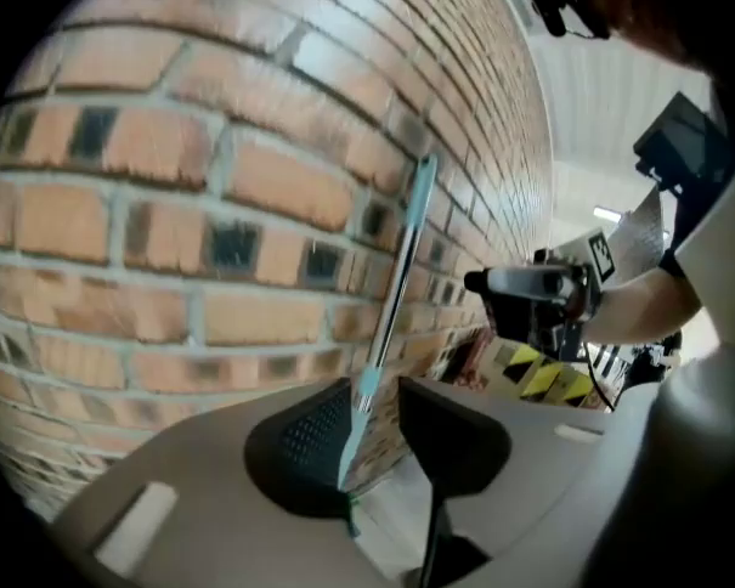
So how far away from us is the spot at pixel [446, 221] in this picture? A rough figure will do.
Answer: approximately 27 cm
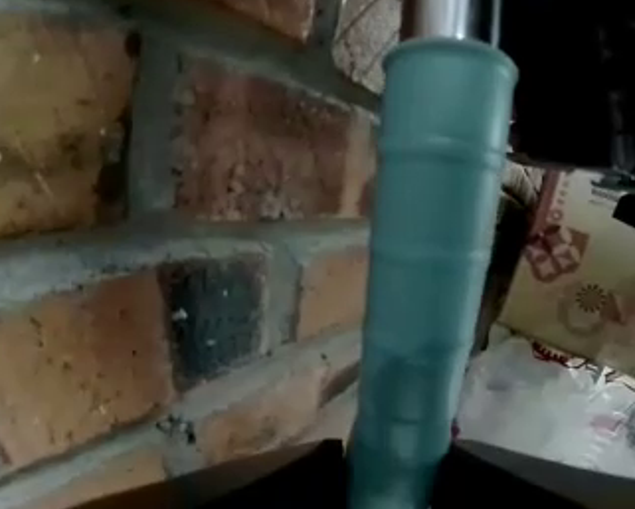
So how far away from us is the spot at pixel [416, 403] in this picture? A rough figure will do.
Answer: approximately 6 cm
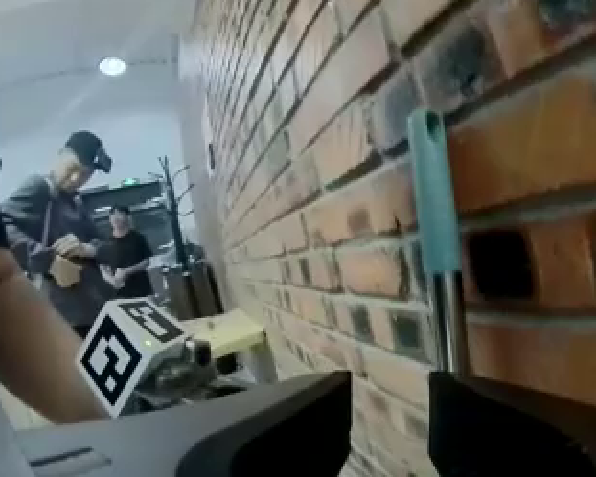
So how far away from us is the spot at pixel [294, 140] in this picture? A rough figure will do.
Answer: approximately 38 cm
